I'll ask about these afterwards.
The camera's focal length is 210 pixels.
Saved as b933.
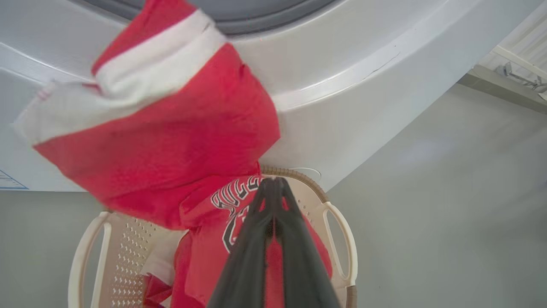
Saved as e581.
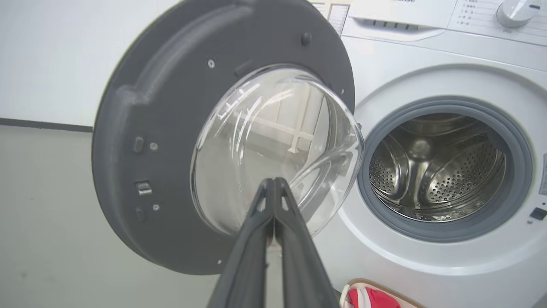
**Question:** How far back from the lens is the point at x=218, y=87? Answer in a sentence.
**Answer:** From the viewpoint of this photo, the point at x=218, y=87 is 24.0 centimetres away.

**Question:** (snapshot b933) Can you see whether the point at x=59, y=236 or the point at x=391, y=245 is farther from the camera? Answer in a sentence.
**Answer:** Out of the point at x=59, y=236 and the point at x=391, y=245, the one further from the camera is the point at x=391, y=245.

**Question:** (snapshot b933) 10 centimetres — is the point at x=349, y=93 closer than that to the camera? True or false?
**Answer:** False.

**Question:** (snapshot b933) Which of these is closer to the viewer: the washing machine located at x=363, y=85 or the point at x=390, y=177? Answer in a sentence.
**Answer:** The washing machine located at x=363, y=85 and the point at x=390, y=177 differ in depth, and the closer of them is the washing machine located at x=363, y=85.

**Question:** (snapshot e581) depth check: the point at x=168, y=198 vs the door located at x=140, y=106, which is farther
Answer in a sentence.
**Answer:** For the point at x=168, y=198 versus the door located at x=140, y=106, the deeper object is the point at x=168, y=198.

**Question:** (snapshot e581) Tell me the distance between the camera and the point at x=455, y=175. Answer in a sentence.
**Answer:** In camera coordinates, the point at x=455, y=175 has a depth of 73.7 centimetres.

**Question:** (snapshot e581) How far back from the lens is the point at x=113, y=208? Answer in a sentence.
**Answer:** Relative to the camera, the point at x=113, y=208 sits at a depth of 21.7 centimetres.

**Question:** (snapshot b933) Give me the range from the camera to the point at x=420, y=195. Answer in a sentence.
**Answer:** The distance from the camera to the point at x=420, y=195 is 65.3 centimetres.

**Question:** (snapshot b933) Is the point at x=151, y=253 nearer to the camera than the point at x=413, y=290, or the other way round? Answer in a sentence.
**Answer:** Looking at the point at x=413, y=290 and the point at x=151, y=253, what sits nearer the lens is the point at x=151, y=253.

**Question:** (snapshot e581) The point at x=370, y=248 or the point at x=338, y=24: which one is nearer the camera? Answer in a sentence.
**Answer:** In the comparison between the point at x=370, y=248 and the point at x=338, y=24, the closer to the camera is the point at x=338, y=24.

